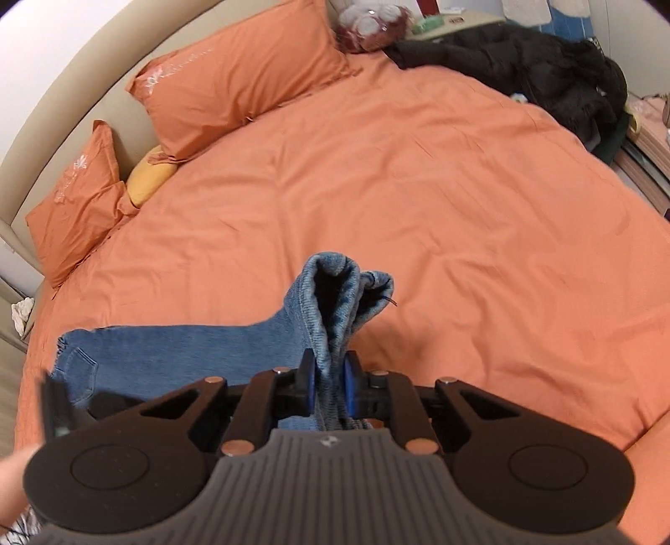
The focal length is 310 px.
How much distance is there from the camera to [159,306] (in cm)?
53.9

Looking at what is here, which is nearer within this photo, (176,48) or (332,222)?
(332,222)

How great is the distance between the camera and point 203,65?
710mm

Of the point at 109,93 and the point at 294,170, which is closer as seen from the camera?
the point at 294,170

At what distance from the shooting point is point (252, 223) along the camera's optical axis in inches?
20.69

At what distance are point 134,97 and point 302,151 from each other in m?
0.866

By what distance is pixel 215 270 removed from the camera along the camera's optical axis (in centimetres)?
50.9

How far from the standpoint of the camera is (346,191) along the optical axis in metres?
0.454

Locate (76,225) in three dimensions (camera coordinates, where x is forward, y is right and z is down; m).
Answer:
(0.851, -0.968, -0.217)

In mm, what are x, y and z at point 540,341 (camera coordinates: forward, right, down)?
(245, 197, 55)

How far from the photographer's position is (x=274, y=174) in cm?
56.8

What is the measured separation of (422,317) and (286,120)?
0.619m

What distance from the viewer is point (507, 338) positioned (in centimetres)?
26.3

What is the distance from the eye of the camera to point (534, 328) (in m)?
0.254

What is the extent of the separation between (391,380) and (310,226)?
1.238ft

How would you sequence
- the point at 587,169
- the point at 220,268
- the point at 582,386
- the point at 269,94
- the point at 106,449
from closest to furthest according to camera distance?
the point at 106,449 < the point at 582,386 < the point at 587,169 < the point at 220,268 < the point at 269,94

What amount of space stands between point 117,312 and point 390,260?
647 mm
